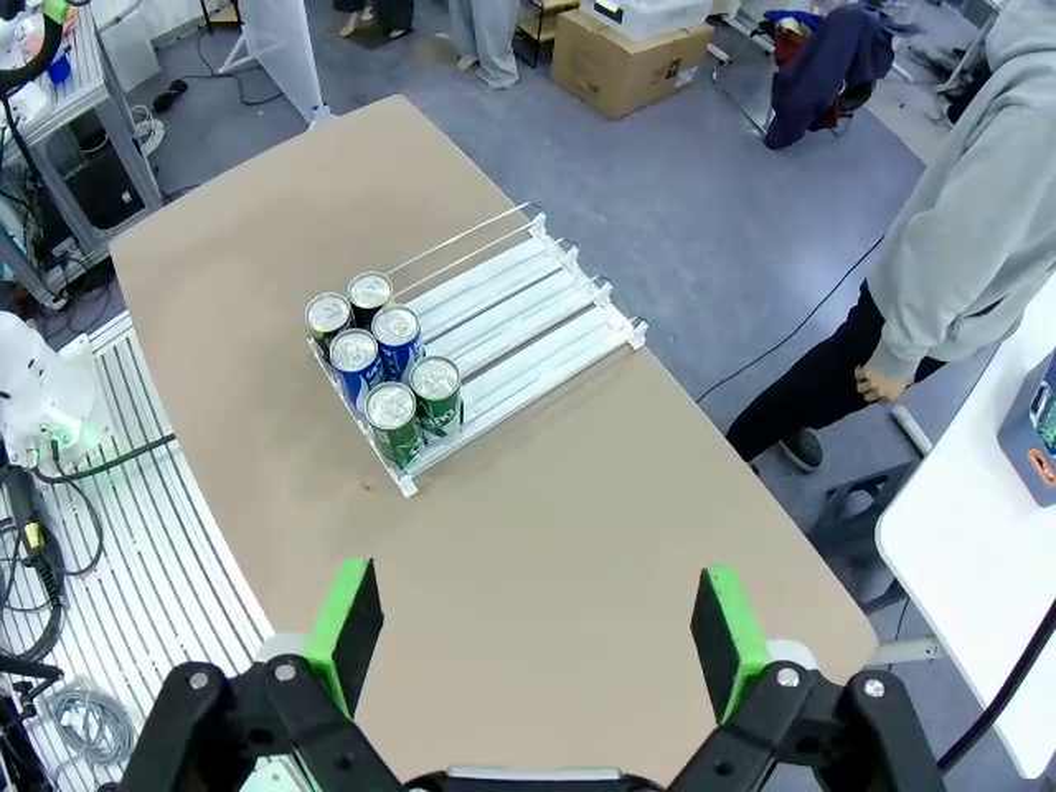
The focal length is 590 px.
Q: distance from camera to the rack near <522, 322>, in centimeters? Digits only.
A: 78.9
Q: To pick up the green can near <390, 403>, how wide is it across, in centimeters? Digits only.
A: 4.5
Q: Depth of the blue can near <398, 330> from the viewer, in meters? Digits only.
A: 0.614
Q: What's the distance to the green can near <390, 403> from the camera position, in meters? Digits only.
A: 0.581
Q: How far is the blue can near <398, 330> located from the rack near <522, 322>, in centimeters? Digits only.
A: 22.1
